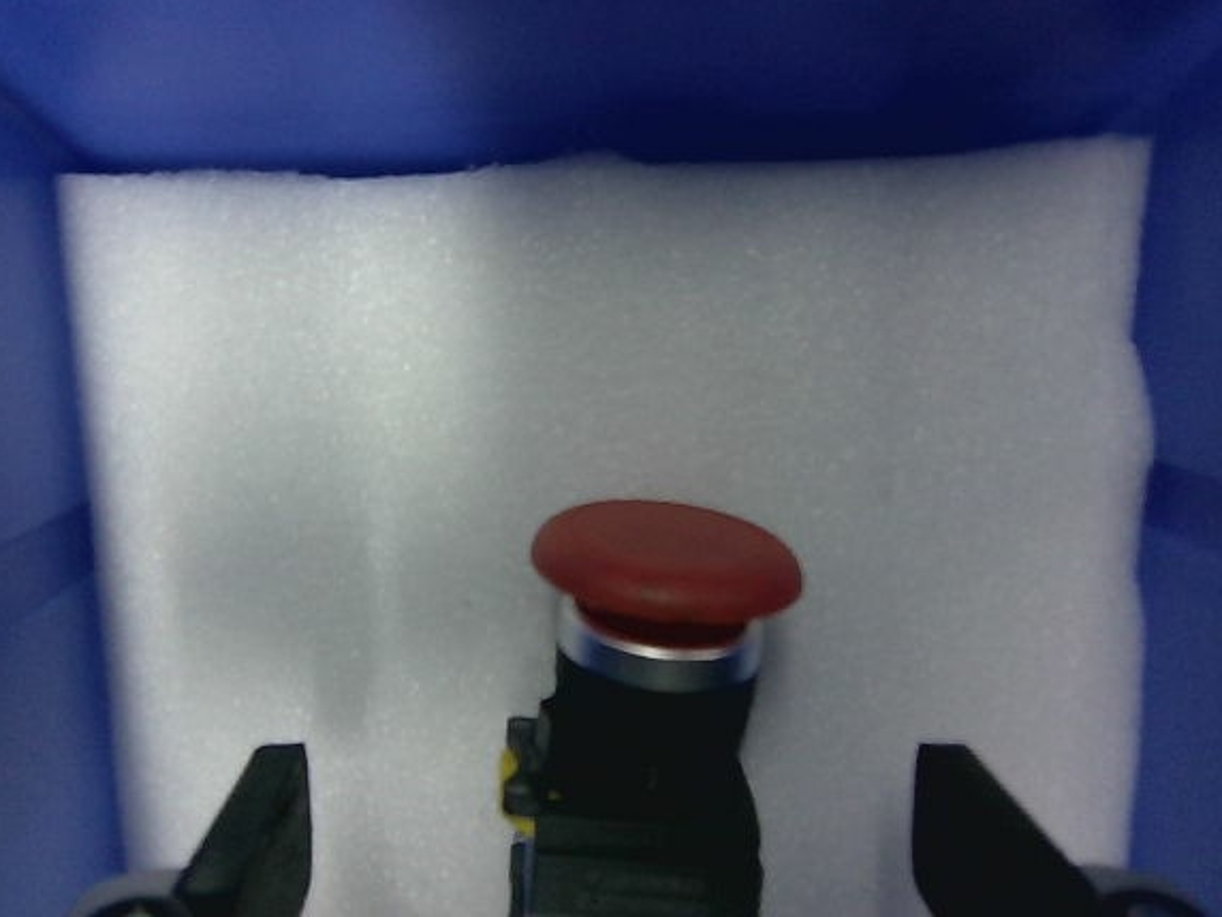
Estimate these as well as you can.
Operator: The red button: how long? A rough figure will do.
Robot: around 5 cm
